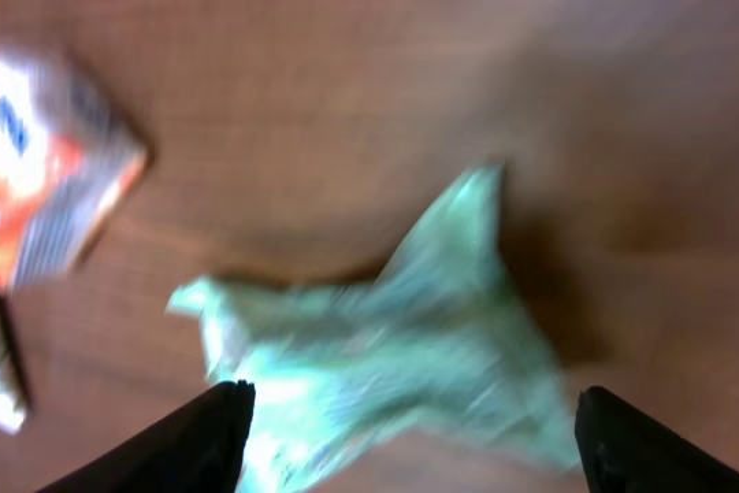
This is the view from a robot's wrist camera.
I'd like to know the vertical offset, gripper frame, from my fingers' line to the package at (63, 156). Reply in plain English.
Just 3.9 cm up.
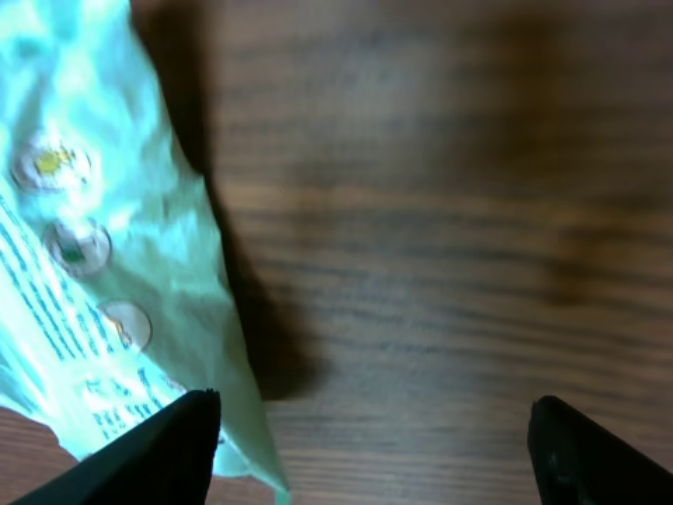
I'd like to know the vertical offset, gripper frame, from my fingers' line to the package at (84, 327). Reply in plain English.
Just 0.5 cm up.
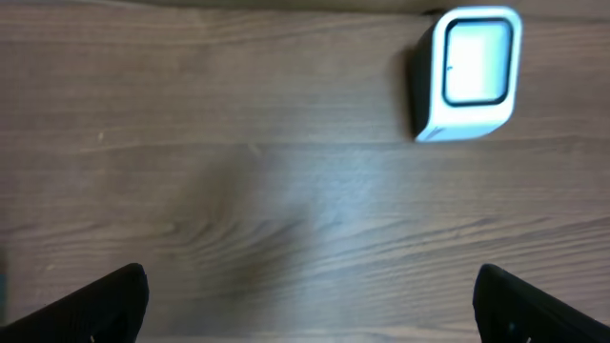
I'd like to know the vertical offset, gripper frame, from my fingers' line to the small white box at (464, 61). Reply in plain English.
Just 3.8 cm up.
